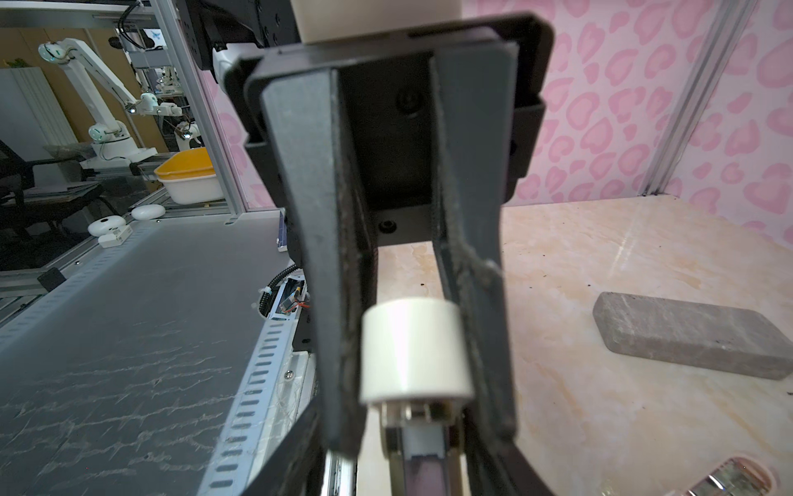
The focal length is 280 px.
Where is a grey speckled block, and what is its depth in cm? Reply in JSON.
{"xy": [708, 336], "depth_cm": 29.0}
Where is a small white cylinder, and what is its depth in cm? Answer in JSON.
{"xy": [414, 358], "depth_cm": 4.5}
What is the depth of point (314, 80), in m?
0.069
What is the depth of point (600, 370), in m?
0.301
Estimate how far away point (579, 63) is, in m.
0.571
